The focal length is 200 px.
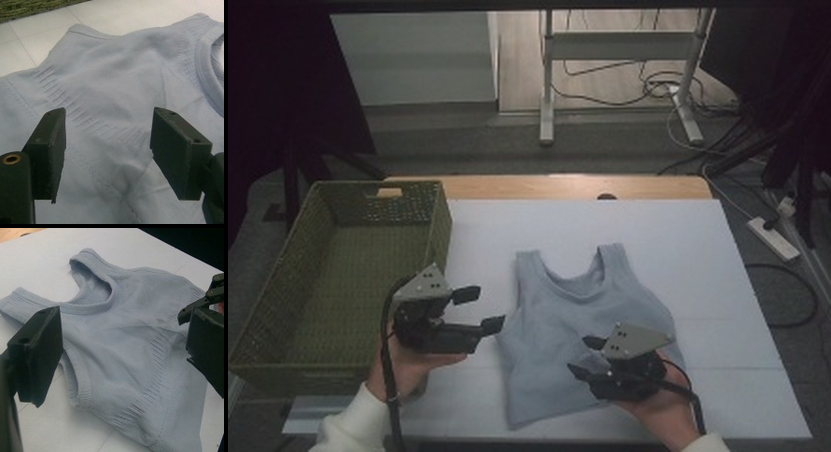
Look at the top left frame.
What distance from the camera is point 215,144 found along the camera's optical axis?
0.19 m

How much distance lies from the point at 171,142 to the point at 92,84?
0.405 feet

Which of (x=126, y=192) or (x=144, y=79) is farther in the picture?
(x=144, y=79)

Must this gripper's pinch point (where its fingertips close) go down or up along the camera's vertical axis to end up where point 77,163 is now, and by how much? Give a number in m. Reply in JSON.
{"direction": "down", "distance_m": 0.035}

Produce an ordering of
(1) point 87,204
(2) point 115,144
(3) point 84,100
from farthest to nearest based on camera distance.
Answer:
(3) point 84,100
(2) point 115,144
(1) point 87,204

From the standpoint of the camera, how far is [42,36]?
0.848 feet

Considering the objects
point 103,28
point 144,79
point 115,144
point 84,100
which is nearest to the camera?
point 115,144

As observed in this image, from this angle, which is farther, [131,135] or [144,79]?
[144,79]

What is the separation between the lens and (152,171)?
0.16 metres

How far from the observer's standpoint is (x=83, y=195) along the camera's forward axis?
143mm

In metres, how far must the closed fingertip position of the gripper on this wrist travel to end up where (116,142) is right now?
0.06

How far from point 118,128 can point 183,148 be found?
0.10 m

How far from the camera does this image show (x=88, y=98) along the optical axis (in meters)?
0.19

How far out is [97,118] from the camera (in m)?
0.18

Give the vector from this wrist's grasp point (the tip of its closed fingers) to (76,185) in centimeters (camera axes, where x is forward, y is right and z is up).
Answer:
(3.3, -2.3, -4.7)

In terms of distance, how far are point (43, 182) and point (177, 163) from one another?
5.1 centimetres

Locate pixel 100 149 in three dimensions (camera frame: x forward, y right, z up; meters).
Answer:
(0.164, -0.010, -0.031)

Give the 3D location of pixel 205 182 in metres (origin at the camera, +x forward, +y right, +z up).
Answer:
(0.073, 0.032, -0.024)

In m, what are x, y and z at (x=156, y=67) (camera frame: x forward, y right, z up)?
(0.218, 0.046, 0.046)

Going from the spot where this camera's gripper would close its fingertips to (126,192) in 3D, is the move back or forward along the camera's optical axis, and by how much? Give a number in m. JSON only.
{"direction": "forward", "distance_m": 0.033}

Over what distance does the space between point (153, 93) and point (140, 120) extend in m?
0.03

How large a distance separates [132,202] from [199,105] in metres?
0.12

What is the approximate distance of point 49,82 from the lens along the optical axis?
19.7 cm

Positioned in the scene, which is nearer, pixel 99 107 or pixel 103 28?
pixel 99 107

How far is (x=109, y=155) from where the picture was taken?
0.16m

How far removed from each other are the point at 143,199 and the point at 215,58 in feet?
0.64

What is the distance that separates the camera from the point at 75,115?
7.12 inches
